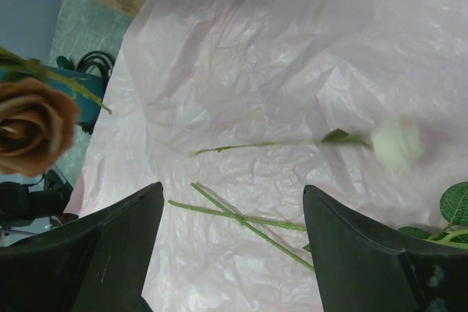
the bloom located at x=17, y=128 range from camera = 13cm
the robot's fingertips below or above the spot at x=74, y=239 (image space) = above
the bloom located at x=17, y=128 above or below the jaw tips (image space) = above
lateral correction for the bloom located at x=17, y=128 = left
